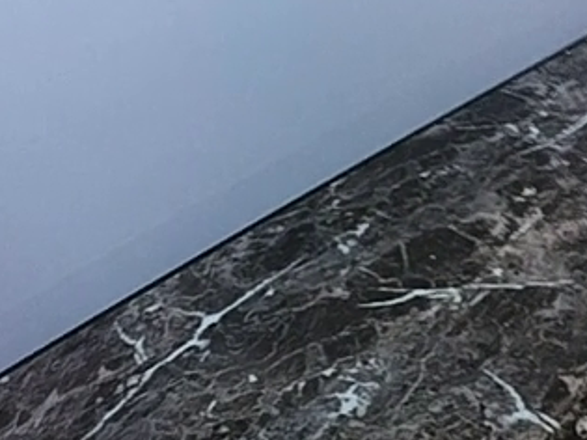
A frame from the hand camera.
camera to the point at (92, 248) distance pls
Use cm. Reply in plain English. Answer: Seen from the camera, the point at (92, 248) lies at a depth of 60 centimetres.
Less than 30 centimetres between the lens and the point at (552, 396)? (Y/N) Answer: N
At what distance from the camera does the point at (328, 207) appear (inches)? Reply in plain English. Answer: The point at (328, 207) appears at a camera distance of 25 inches.
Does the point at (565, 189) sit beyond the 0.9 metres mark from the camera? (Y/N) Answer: N
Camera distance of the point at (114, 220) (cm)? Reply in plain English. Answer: Looking through the camera, the point at (114, 220) is about 60 centimetres away.
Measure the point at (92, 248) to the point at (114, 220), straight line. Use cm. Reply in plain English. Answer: A straight line from the point at (92, 248) to the point at (114, 220) would be 4 centimetres long.
